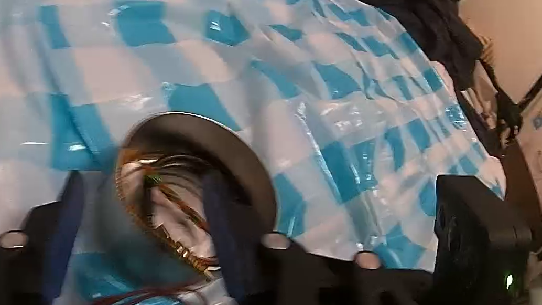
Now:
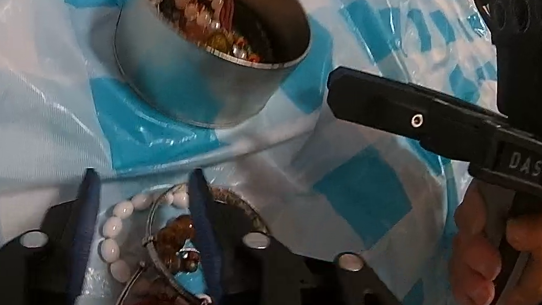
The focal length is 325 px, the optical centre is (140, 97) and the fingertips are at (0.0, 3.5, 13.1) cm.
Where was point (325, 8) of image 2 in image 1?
[298, 163]
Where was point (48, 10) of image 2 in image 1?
[32, 178]
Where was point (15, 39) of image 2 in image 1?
[2, 211]
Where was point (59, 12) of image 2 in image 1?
[43, 180]
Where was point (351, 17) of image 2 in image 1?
[325, 160]
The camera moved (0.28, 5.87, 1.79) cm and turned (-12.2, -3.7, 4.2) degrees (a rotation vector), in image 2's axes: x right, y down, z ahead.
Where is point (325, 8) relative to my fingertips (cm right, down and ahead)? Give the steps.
Match in image 1: (298, 163)
Lens distortion: too large to triangulate
Depth by eye ≈ 21.1 cm
Right of the camera ≈ 14.1 cm
Down from the camera ≈ -6.8 cm
From the fingertips = (right, down, depth) - fingertips = (14.1, -6.8, 21.1) - (0.0, 3.5, 13.1) = (14.1, -10.3, 8.0) cm
Would the fingertips close on that exact spot? no
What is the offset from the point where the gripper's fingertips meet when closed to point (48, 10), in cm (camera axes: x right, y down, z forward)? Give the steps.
Match in image 1: (32, 178)
Lens distortion: too large to triangulate
Depth by eye ≈ 16.5 cm
Right of the camera ≈ -4.9 cm
Down from the camera ≈ -4.7 cm
From the fingertips = (right, down, depth) - fingertips = (-4.9, -4.7, 16.5) - (0.0, 3.5, 13.1) = (-4.9, -8.2, 3.4) cm
Would the fingertips close on that exact spot? no
